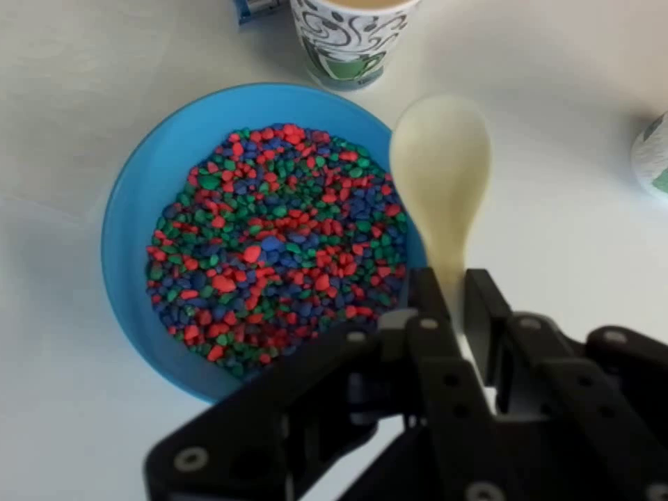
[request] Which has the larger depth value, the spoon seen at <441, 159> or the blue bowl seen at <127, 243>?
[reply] blue bowl
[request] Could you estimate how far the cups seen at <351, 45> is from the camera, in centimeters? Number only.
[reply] 27.9
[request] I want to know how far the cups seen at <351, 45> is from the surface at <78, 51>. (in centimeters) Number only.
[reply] 19.1
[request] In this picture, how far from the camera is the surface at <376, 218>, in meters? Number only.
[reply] 0.298
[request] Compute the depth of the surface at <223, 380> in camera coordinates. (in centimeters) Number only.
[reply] 26.9
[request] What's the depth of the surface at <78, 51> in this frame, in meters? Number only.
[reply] 0.346
